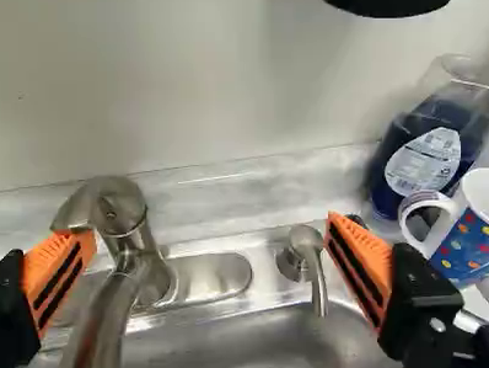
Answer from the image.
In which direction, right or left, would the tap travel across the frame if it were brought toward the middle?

right

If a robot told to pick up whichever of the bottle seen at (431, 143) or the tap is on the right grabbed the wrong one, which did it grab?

the tap

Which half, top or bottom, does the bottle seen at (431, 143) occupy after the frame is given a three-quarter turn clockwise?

top

